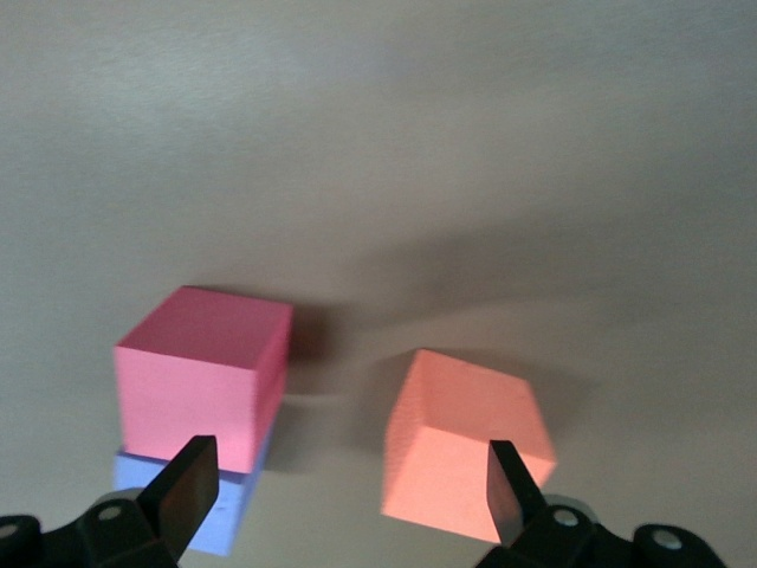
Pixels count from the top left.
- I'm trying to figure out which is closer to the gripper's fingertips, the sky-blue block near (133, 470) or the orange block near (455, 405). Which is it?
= orange block
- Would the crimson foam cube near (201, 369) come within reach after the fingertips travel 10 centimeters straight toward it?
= yes
